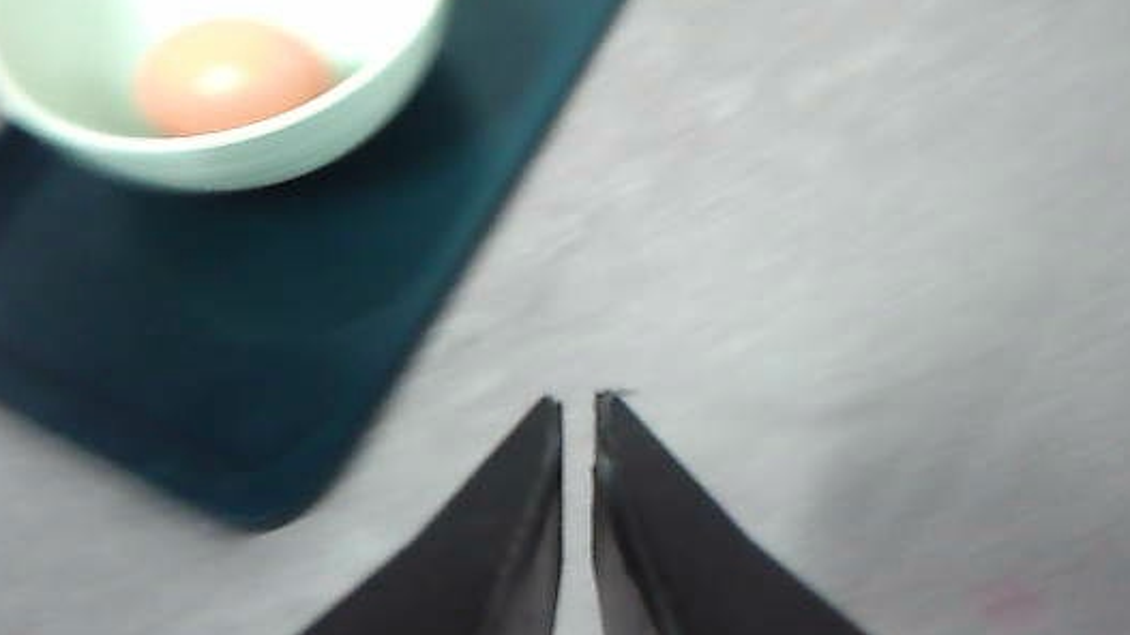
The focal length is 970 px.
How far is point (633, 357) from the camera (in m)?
0.279
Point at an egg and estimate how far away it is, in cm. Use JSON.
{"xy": [226, 74], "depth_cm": 30.1}
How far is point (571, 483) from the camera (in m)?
0.261
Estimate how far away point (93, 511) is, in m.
0.258
